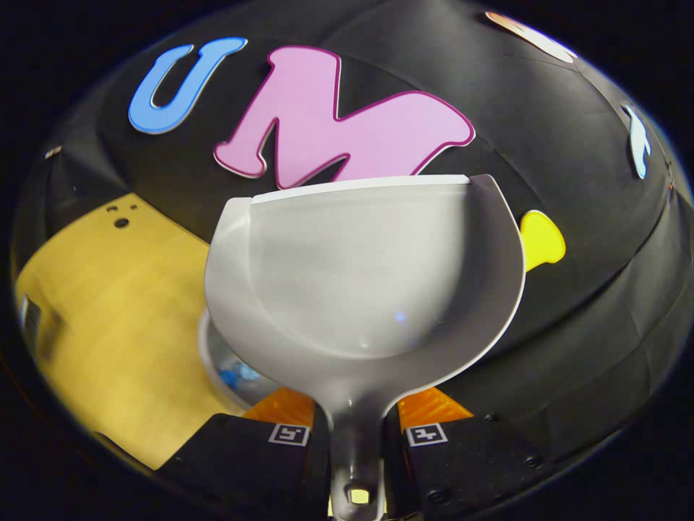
Q: Taking the point at (397, 383) as the reference, how far behind it is the point at (165, 328) in depth? Round it. Reply in plain English.
A: My estimate is 9 in.
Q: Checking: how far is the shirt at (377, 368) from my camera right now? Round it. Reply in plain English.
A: I'd need a view that shows the shirt, and this one doesn't.
